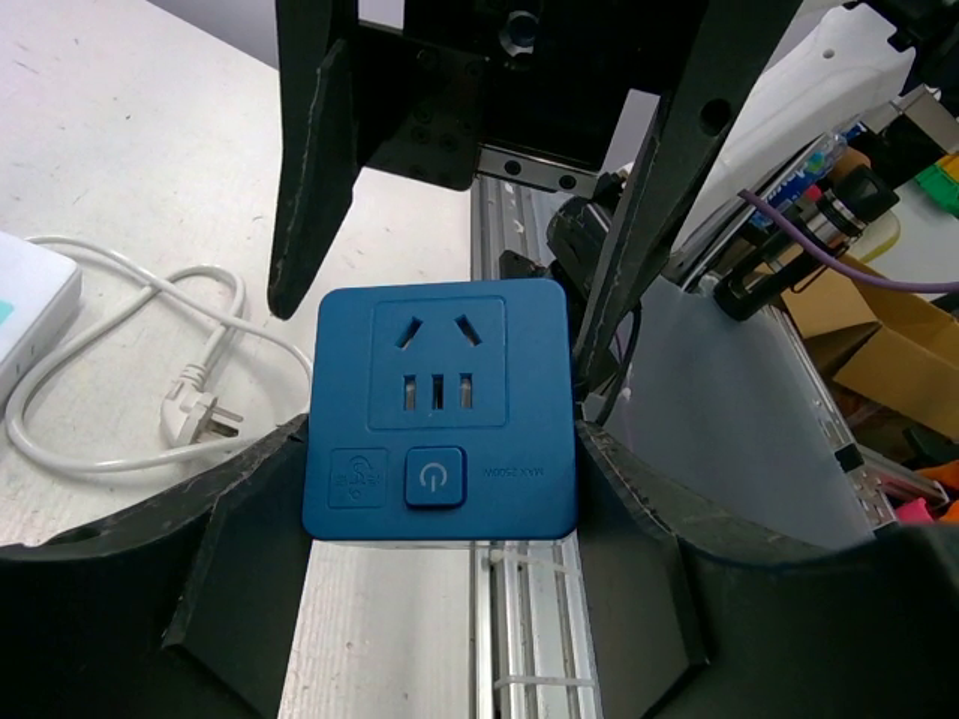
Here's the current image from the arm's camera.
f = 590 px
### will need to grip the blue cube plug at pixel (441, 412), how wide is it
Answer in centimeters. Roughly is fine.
6 centimeters

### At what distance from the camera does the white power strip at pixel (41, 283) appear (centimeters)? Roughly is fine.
29 centimeters

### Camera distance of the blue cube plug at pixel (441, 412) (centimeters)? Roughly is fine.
13 centimeters

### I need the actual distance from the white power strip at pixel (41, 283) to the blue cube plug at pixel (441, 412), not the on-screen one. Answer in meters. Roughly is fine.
0.27 meters

